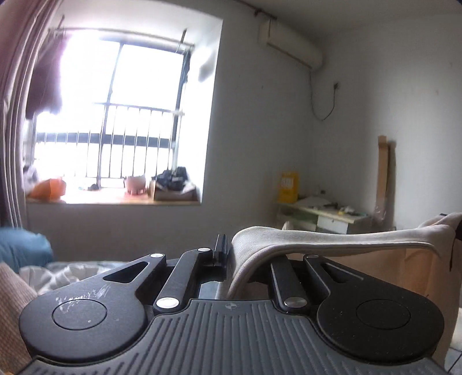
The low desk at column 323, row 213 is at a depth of 1.52 m.
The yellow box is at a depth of 1.81 m.
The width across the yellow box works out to 0.17 m.
